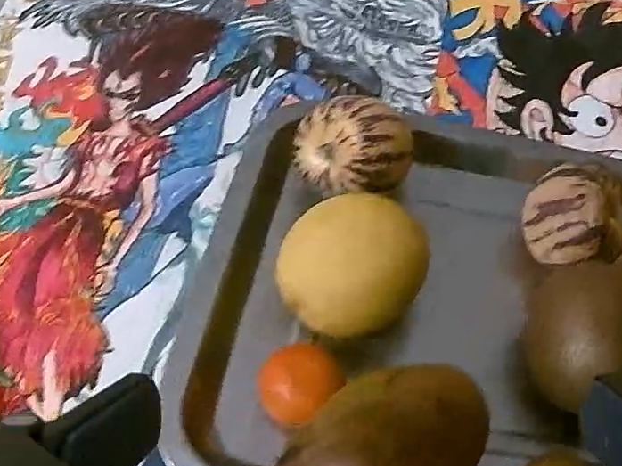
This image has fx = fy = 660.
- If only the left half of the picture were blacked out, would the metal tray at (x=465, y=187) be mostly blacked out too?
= no
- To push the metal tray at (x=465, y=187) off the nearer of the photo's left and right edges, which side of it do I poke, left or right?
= left
